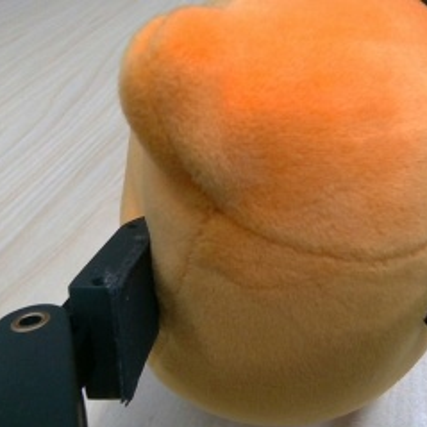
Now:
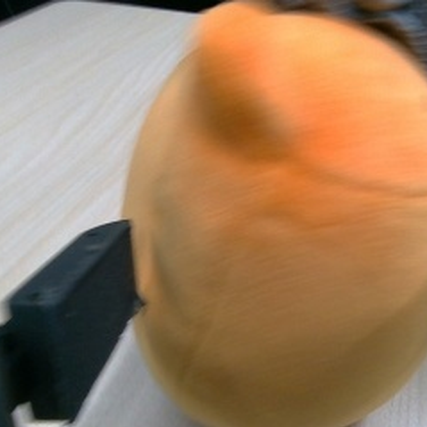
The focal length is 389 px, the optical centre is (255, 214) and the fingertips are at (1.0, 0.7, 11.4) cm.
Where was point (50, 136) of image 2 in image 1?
[48, 107]
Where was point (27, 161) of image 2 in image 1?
[26, 132]
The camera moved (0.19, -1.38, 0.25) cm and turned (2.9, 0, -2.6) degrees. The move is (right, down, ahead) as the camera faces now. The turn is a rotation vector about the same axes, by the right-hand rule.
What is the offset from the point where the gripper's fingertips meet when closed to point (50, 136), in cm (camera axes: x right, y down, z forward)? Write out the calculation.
Same point in image 1: (48, 107)
Lens distortion: small
Corrected for the turn = (48, 107) rotated by (-2.9, 0, 2.6) degrees = (55, 119)
Disparity in y = 119 − 136 = -17 px
Pixels from centre = 119 − 214 = -95 px
Depth = (focal length × move down − pixels from centre × move ahead) ÷ disparity = (389 × (-1.38) − (-95) × 0.25) ÷ (-17) = (-536.82 − (-23.75)) ÷ (-17) = -513.07 ÷ (-17) = 30.2 cm
Right of the camera = (x − centre x) × depth ÷ focal length = (50 − 255) × 30.2 ÷ 389 = -15.9 cm
Down from the camera = (y − centre y) × depth ÷ focal length = (136 − 214) × 30.2 ÷ 389 = -6.1 cm
Offset = (right, down, depth) − fingertips = (-15.9, -6.1, 30.2) − (1.0, 0.7, 11.4) = (-16.9, -6.8, 18.8) cm
Between the fingers? no
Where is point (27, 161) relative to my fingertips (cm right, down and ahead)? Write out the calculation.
Same point in image 1: (26, 132)
Lens distortion: small
Corrected for the turn = (26, 132) rotated by (-2.9, 0, 2.6) degrees = (32, 142)
Disparity in y = 142 − 161 = -19 px
Pixels from centre = 142 − 214 = -72 px
Depth = (focal length × move down − pixels from centre × move ahead) ÷ disparity = (389 × (-1.38) − (-72) × 0.25) ÷ (-19) = (-536.82 − (-18)) ÷ (-19) = -518.82 ÷ (-19) = 27.3 cm
Right of the camera = (x − centre x) × depth ÷ focal length = (27 − 255) × 27.3 ÷ 389 = -16.0 cm
Down from the camera = (y − centre y) × depth ÷ focal length = (161 − 214) × 27.3 ÷ 389 = -3.7 cm
Offset = (right, down, depth) − fingertips = (-16.0, -3.7, 27.3) − (1.0, 0.7, 11.4) = (-17.0, -4.4, 15.9) cm
Between the fingers? no
